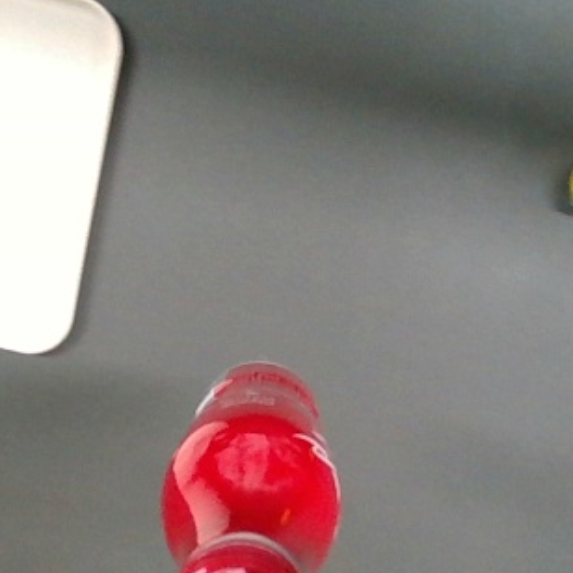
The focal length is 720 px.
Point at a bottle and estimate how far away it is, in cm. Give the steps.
Location: (252, 488)
Edge pixels: (166, 535), (333, 535)
Apparent size = 333 - 166 = 167 px
Physical size ≈ 4.3 cm
Distance = focal length * physical size / apparent size = 720 * 4.3 / 167 = 18.5 cm
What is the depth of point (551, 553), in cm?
60.5
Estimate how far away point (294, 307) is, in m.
0.566
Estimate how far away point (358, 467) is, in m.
0.589
